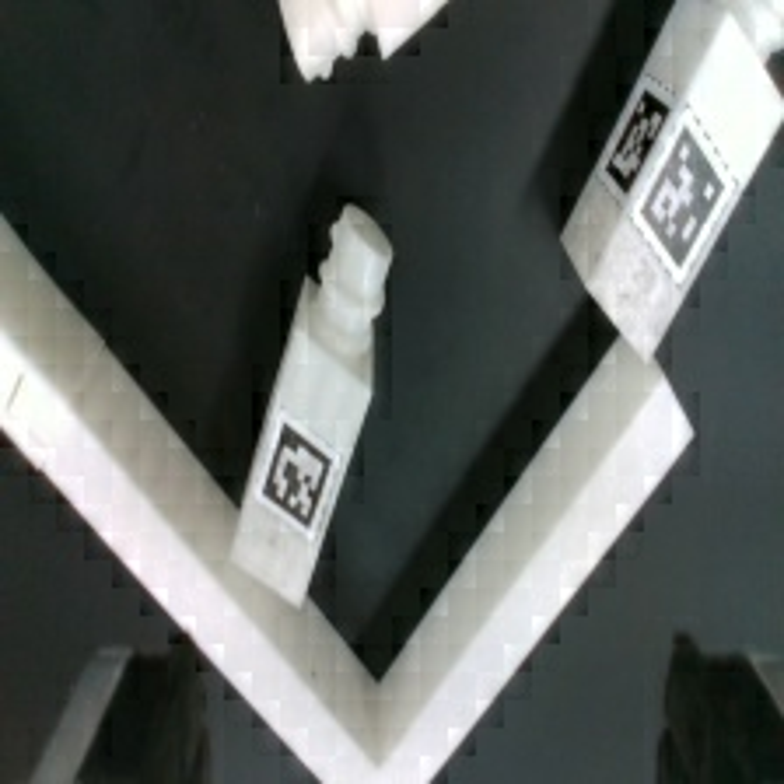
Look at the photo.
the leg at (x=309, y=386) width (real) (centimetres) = 3
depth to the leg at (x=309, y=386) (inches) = 8
